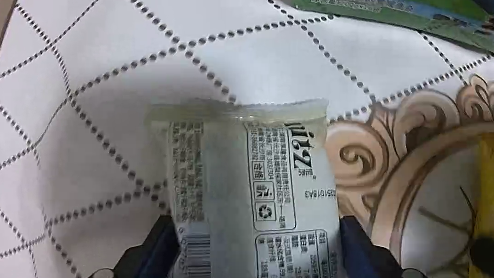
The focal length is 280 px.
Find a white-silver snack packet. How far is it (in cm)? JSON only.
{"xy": [249, 177], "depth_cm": 10.6}
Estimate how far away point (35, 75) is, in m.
0.123
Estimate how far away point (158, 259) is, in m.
0.085
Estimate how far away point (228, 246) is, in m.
0.098
